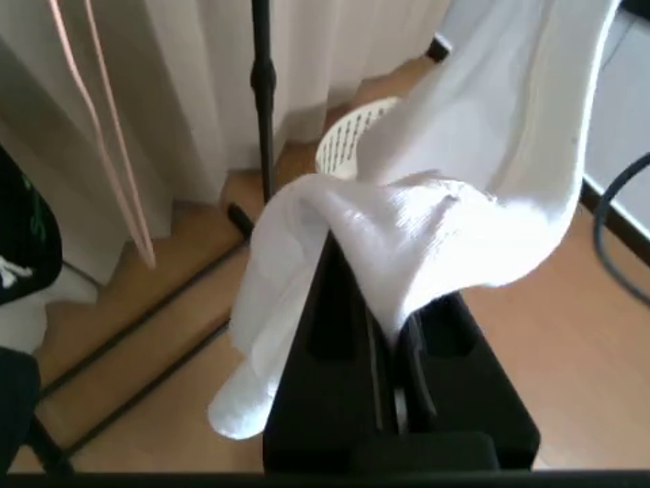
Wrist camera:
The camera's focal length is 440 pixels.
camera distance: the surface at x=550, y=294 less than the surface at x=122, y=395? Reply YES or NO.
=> NO
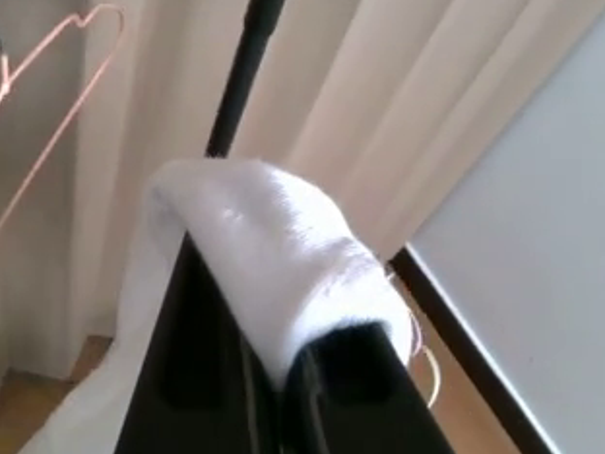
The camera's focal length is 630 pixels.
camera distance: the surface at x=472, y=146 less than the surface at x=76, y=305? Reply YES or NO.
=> NO
